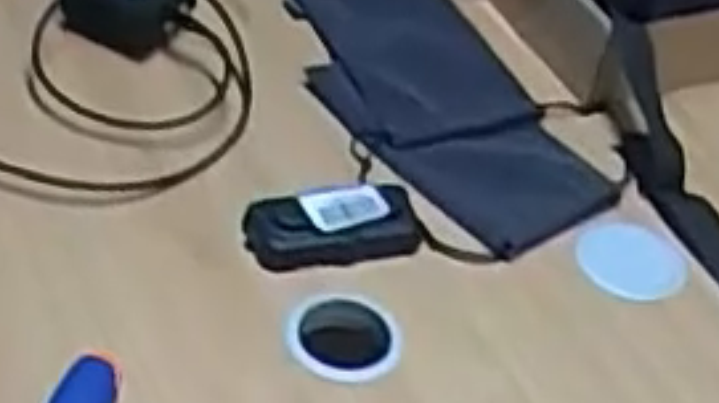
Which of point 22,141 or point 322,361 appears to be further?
point 22,141

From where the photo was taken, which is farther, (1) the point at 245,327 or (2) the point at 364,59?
(2) the point at 364,59

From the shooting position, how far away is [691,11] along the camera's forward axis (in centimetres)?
109.9

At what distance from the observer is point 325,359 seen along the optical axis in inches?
34.72

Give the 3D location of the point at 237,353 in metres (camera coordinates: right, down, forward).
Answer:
(-0.072, 0.090, 0.872)

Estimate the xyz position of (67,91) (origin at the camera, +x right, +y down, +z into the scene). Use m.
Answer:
(-0.205, -0.077, 1.024)

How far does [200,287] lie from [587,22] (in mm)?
386

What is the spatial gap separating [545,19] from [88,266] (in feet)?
1.380

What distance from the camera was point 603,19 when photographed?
110.8 centimetres

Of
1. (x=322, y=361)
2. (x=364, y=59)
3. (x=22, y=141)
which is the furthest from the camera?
(x=364, y=59)

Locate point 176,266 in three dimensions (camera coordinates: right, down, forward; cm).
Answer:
(-11.4, 4.0, 91.5)

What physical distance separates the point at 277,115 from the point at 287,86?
36 mm

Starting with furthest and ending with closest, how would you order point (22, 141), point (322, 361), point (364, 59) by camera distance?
point (364, 59), point (22, 141), point (322, 361)

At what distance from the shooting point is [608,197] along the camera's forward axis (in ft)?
3.360

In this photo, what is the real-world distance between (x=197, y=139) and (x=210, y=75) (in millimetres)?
84

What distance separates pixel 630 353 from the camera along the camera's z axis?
0.910 metres

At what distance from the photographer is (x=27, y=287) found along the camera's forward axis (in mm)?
892

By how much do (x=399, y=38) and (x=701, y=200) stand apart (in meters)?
0.253

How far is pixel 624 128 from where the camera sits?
1114 millimetres

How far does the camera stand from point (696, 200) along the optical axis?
1018 millimetres

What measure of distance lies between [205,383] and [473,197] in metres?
0.260

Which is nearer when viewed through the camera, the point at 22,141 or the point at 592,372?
the point at 592,372

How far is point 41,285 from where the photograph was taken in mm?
895
